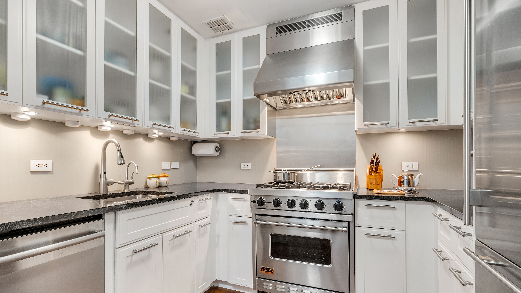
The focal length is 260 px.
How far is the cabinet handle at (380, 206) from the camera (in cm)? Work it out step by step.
Edges: (364, 205), (395, 206)
True span ≈ 20.5 cm
Apparent span = √((395 − 364)² + (206 − 205)²) = 31 px
Distance from the camera = focal length × true span / apparent span = 260 × 20.5 / 31 = 171.9 cm
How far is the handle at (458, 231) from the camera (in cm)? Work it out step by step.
Edges: (449, 224), (468, 235)
True span ≈ 9.5 cm
Apparent span = √((468 − 449)² + (235 − 224)²) = 22 px
Distance from the camera = focal length × true span / apparent span = 260 × 9.5 / 22 = 112.3 cm
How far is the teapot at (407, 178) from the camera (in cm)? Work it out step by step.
Edges: (391, 176), (419, 180)
True span ≈ 22.2 cm
Apparent span = √((419 − 391)² + (180 − 176)²) = 28 px
Distance from the camera = focal length × true span / apparent span = 260 × 22.2 / 28 = 206.1 cm
